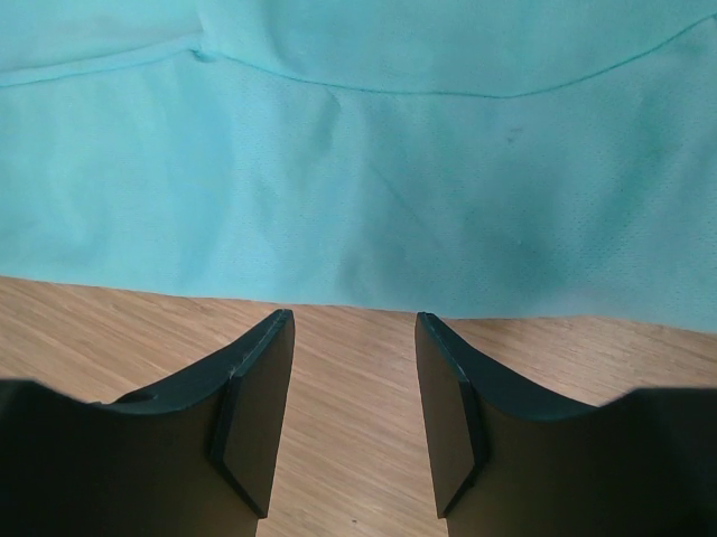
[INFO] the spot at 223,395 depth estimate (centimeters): 7.8
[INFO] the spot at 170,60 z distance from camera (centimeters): 21.0
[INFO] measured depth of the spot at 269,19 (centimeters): 18.9
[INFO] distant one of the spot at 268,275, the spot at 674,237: spot at 268,275
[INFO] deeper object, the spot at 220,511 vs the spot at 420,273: spot at 420,273
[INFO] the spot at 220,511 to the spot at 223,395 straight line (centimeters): 2.1
